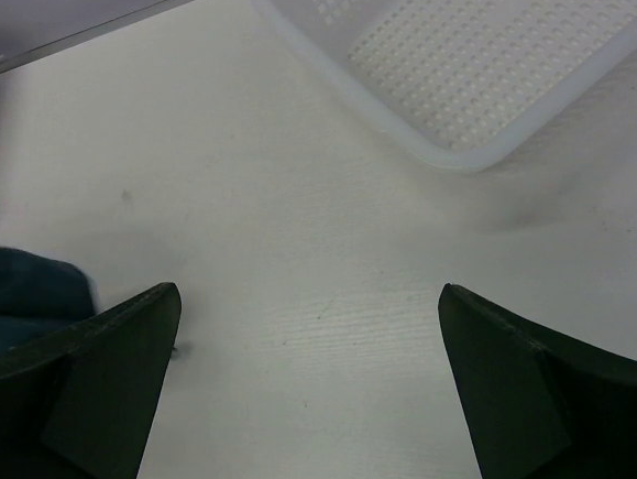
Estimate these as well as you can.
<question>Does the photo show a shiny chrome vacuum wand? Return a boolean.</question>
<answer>False</answer>
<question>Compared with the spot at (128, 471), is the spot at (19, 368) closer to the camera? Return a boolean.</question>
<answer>True</answer>
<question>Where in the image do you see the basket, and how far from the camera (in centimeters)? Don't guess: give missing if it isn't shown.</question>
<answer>(476, 46), 37.3 centimeters</answer>
